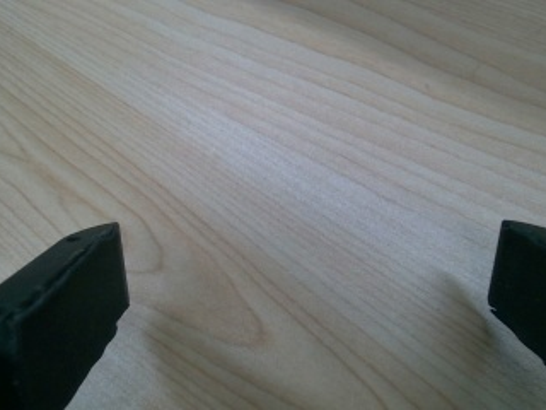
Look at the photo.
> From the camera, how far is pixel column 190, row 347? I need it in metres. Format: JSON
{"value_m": 0.102}
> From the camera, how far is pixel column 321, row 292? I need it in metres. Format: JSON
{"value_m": 0.106}
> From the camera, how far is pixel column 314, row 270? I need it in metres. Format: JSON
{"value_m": 0.109}
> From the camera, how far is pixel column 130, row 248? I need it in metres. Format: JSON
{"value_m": 0.115}
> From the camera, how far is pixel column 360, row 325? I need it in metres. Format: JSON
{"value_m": 0.102}
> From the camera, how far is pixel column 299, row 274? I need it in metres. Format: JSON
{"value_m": 0.109}
